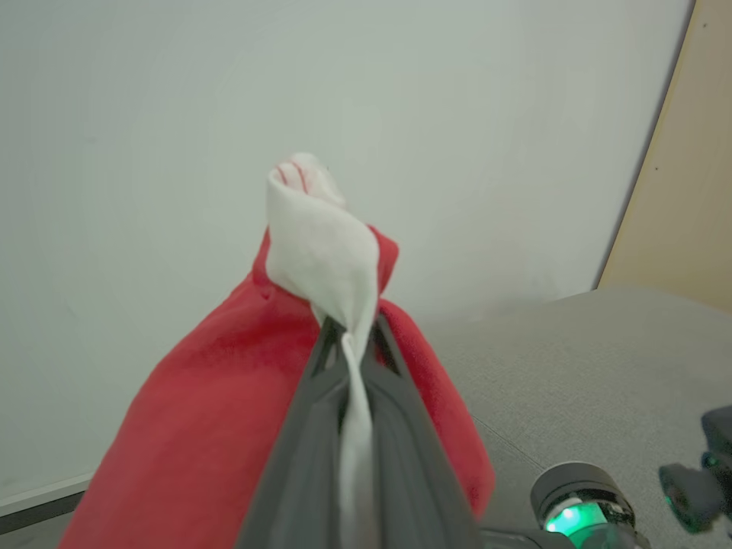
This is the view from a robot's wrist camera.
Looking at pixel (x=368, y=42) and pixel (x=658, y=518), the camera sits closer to pixel (x=658, y=518).
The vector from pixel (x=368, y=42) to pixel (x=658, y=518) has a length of 78 centimeters.
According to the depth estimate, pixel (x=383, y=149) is 76 centimeters from the camera.
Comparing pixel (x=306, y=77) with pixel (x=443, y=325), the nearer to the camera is pixel (x=306, y=77).
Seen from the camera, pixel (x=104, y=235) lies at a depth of 50 centimeters.
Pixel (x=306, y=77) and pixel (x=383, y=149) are 21 centimeters apart.
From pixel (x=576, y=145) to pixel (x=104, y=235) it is 127 centimeters.
